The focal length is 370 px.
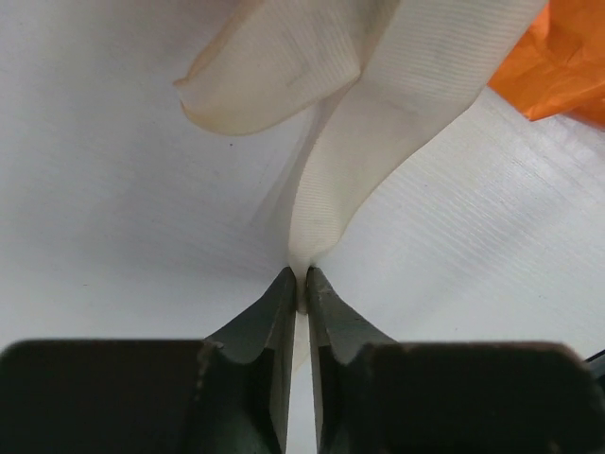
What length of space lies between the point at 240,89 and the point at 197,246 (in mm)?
66

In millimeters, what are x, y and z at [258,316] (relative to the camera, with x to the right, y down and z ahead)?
(-12, 21, 93)

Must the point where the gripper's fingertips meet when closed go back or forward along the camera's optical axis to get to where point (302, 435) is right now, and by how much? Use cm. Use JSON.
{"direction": "forward", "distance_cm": 7.7}

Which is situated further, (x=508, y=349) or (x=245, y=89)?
(x=245, y=89)

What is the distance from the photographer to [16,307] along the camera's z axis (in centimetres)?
15.5

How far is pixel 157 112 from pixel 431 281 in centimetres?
11.4

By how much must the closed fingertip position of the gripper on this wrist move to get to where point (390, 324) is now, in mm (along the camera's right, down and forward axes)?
(39, 23, 13)

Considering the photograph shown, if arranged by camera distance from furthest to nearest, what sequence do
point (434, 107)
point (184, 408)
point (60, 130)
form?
point (60, 130), point (434, 107), point (184, 408)

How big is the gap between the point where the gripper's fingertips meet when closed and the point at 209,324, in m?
0.048

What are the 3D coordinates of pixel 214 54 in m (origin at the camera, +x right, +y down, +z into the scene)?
(-0.022, -0.042, 0.088)

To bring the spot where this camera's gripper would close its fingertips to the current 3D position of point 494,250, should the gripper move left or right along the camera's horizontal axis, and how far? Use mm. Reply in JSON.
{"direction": "right", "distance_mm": 72}

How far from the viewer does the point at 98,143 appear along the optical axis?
0.111 m

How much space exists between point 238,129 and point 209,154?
2.1 centimetres

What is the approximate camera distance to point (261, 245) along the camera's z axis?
135 millimetres

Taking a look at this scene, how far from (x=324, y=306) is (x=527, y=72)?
0.069 m

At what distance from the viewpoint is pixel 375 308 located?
15.6 centimetres

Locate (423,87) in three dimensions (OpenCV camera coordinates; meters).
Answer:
(0.026, -0.033, 0.083)

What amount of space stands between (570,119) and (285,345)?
10.4 centimetres

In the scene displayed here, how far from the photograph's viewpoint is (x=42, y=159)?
0.114 meters

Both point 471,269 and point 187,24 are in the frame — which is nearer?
point 187,24

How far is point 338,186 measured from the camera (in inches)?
4.57

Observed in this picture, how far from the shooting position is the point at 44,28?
9.3 cm

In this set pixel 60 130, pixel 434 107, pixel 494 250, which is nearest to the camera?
pixel 434 107

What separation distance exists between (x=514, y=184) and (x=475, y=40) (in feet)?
0.214

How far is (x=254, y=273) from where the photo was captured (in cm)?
14.4

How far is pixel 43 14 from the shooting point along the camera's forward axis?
0.299 ft
